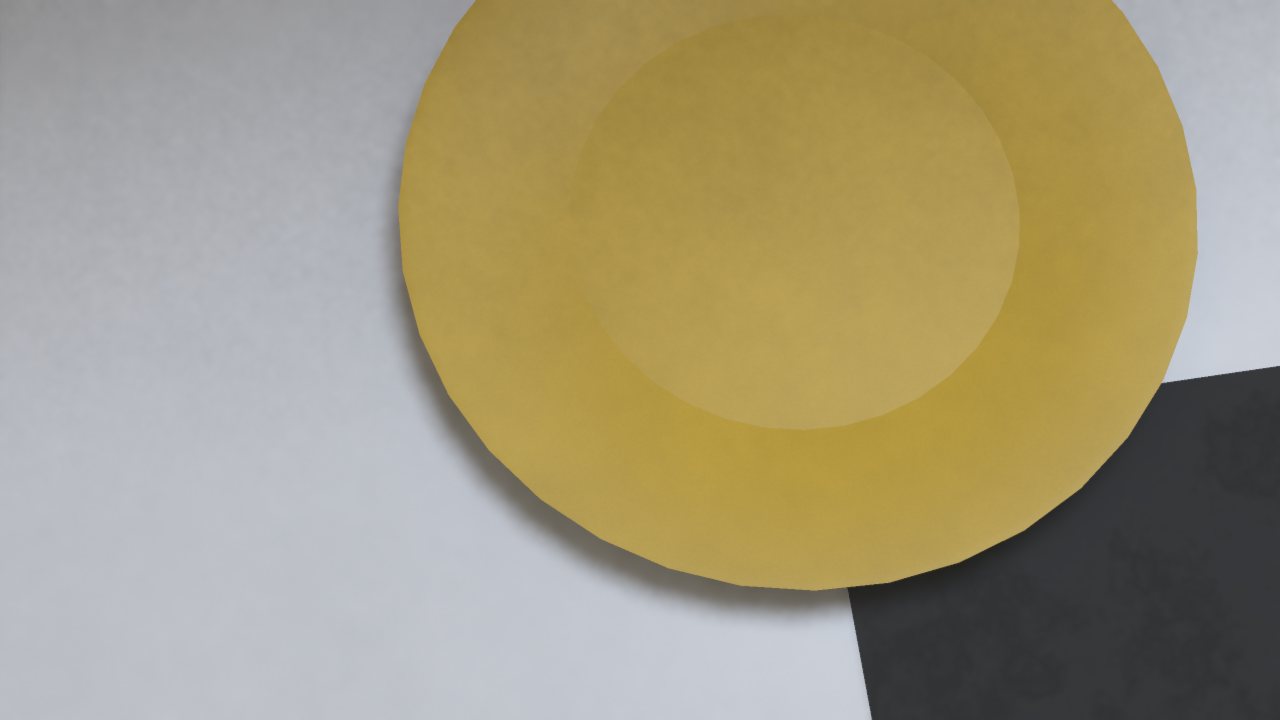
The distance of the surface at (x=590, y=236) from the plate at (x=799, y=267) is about 6.7 cm.
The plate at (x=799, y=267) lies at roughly 61.5 cm from the camera.
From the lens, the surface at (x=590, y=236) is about 62.0 cm away.
